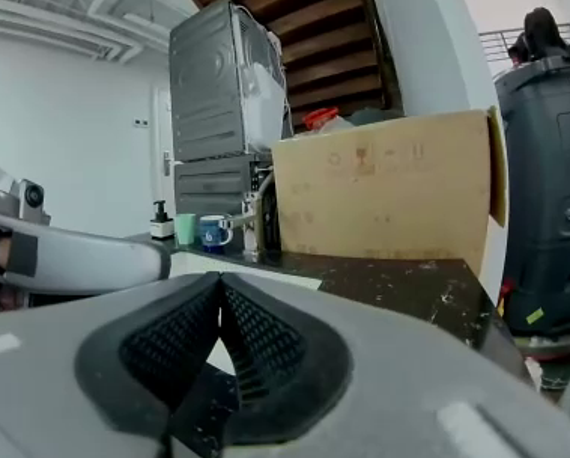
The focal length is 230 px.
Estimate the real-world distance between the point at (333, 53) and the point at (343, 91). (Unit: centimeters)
40.9

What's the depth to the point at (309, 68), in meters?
1.845

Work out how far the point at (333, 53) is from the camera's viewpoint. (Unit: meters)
1.693

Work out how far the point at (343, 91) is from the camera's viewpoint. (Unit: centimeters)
202.3

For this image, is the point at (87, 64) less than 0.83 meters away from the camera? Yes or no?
no

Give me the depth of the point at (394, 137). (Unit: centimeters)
45.5

